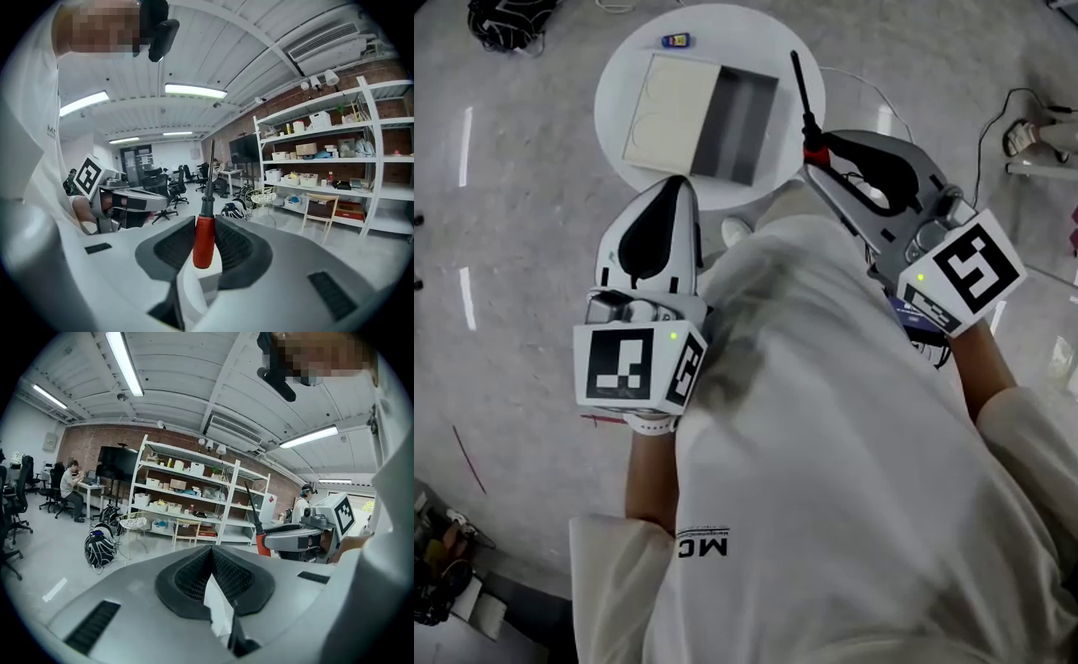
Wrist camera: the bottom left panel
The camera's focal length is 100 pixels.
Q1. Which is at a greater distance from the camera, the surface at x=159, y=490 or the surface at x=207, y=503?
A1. the surface at x=207, y=503

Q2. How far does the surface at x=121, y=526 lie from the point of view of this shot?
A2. about 1.42 metres

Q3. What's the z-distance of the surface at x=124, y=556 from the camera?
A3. about 1.01 metres

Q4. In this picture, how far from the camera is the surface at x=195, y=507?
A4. about 2.41 metres

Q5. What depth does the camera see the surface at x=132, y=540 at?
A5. about 1.41 metres

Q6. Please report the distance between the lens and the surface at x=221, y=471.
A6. about 2.47 metres

